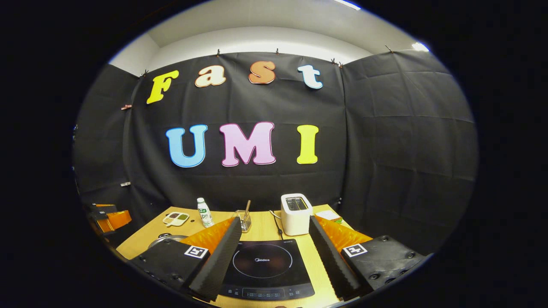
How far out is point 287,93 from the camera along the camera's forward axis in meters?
0.92

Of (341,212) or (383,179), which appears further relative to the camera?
(341,212)

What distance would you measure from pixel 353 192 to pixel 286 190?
1.900ft

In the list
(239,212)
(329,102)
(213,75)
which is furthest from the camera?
(329,102)

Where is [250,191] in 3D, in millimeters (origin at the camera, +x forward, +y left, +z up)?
(923, 165, -267)

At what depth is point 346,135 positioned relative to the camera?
1047 mm

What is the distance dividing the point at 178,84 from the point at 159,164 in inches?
27.78

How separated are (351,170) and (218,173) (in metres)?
1.02

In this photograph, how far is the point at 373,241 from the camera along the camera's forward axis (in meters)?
0.06

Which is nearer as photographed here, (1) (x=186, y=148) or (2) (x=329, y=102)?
(1) (x=186, y=148)

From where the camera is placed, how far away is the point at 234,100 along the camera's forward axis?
2.770 ft

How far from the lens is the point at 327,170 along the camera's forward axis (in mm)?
1028

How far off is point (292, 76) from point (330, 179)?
39.25 inches

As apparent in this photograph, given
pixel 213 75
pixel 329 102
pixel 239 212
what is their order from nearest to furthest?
pixel 239 212
pixel 213 75
pixel 329 102

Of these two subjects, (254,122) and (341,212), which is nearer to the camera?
(254,122)

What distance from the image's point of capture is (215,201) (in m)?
0.88

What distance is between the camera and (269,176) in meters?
0.94

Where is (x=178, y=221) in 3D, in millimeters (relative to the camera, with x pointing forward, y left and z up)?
(582, 565, -427)

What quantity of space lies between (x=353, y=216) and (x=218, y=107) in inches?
56.59

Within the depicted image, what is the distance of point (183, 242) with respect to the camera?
0.07 m

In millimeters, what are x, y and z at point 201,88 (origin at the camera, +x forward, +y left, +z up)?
(778, 526, 570)

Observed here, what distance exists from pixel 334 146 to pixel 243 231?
3.043 ft

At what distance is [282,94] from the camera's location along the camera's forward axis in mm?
911
